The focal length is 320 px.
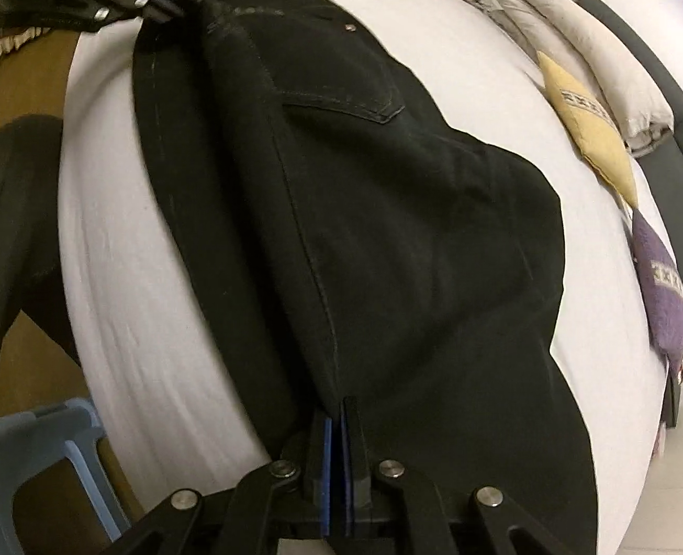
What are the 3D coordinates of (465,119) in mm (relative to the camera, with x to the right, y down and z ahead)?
(188, -249, 426)

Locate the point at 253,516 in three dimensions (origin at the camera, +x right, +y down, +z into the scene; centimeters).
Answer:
(-1.9, 5.1, 5.3)

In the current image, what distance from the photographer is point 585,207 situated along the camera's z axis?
579mm

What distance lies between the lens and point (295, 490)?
6.9cm

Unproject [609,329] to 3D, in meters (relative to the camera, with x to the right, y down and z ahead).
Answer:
(0.522, 0.079, 0.457)

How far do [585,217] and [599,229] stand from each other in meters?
0.091

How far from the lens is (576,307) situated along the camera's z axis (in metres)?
0.399

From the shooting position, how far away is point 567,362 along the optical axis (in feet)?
1.110

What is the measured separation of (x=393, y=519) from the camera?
0.058 metres

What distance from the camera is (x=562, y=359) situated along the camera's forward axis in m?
0.334

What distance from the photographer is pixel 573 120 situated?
0.656 m

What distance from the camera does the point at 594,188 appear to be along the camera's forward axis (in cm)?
69.7

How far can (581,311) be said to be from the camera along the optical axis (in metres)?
0.405
